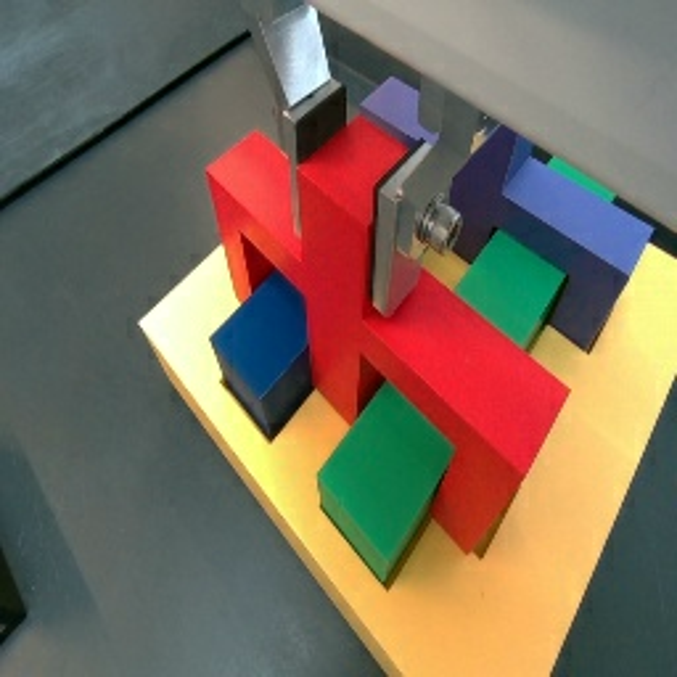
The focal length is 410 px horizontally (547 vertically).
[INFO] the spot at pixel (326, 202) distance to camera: 128 millimetres
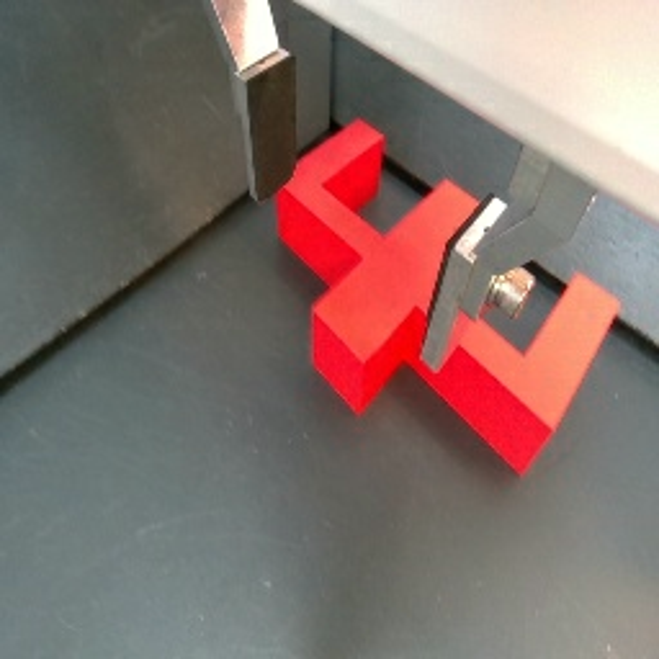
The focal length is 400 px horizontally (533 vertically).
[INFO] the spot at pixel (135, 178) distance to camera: 206 millimetres
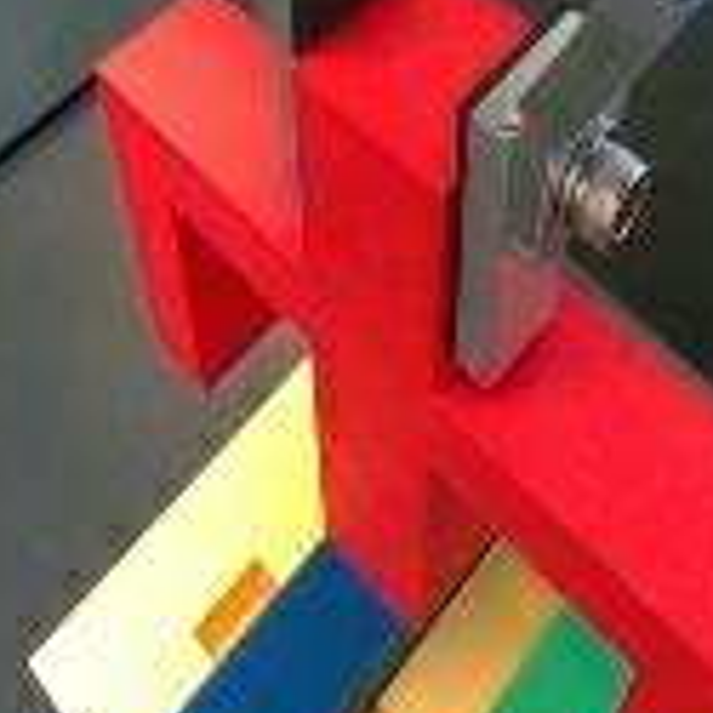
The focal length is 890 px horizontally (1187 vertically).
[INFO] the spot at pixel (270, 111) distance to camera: 178 millimetres
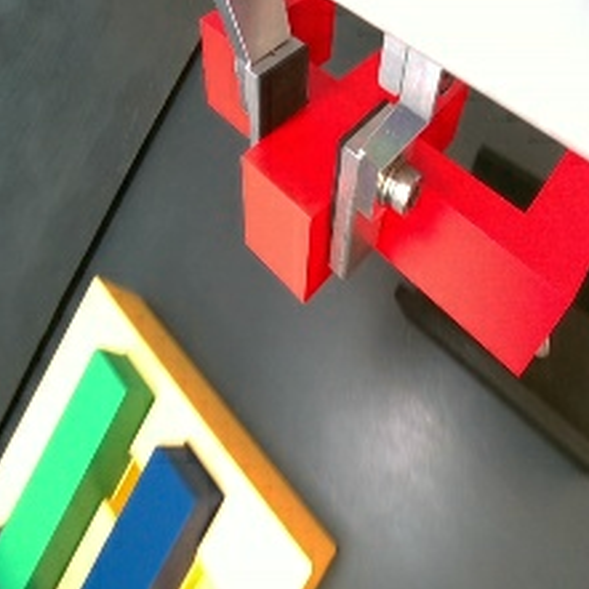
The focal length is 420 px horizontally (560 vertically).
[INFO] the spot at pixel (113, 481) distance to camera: 284 millimetres
